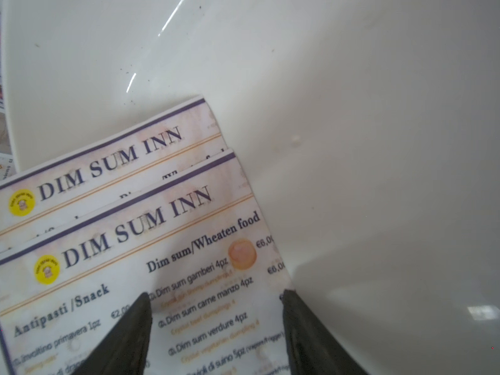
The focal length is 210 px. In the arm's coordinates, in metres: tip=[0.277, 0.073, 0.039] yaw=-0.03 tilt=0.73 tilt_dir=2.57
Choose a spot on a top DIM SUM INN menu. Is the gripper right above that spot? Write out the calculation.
Top DIM SUM INN menu: at (180, 242)
Spot straight below the gripper: (222, 303)
Error right in the picture ≈ -0.021 m
Error up in the picture ≈ 0.023 m
Picture right, in the arm's axes = (cos(yaw), sin(yaw)) = (cos(-0.03), sin(-0.03)) = (1.000, -0.030)
Picture up, in the arm's axes = (-sin(yaw), cos(yaw)) = (0.030, 1.000)
Move = error right * picture right + error up * picture up = -0.021 * (1.000, -0.030) + 0.023 * (0.030, 1.000) = (-0.020, 0.024) m
Goal = tip + move = (0.277, 0.073) + (-0.020, 0.024) = (0.257, 0.097) m
Length of the move = sqrt((-0.020)^2 + 0.024^2) = 0.031 m
Lined up (within 0.02 m)? 0.031 >= 0.02, so no
